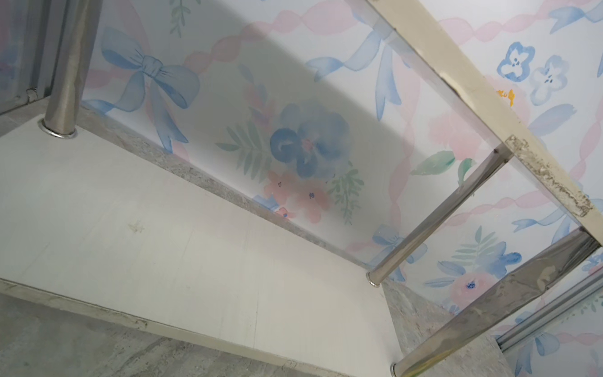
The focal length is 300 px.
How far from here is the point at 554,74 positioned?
0.51 m

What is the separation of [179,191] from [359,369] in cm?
30.2

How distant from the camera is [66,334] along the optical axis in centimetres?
28.2

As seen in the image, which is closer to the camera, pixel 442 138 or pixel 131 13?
pixel 131 13

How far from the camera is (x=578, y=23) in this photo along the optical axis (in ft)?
1.57

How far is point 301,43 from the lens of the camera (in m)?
0.51

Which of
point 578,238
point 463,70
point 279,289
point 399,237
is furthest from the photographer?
point 399,237

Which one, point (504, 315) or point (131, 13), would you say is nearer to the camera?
point (504, 315)

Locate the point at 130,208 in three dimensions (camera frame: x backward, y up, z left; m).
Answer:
(-0.340, -0.022, 0.177)

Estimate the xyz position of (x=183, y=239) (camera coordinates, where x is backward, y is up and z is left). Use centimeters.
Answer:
(-34.8, -5.5, 12.8)

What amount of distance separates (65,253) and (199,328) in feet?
0.40

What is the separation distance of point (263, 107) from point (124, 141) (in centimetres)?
22.0

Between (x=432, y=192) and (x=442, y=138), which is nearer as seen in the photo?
(x=442, y=138)

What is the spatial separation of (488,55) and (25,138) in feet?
2.07

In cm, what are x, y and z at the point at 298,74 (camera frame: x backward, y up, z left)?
(-53.1, 17.4, 0.1)

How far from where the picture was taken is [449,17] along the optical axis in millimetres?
486

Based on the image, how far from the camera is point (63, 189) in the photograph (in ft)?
1.03

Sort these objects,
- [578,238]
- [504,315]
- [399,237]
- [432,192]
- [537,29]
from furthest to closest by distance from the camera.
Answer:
[399,237], [432,192], [537,29], [504,315], [578,238]

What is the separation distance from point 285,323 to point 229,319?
66 mm

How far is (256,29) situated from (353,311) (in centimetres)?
42.6

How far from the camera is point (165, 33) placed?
516 mm

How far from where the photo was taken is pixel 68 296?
0.25 m

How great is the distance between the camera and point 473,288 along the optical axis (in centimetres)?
73.9
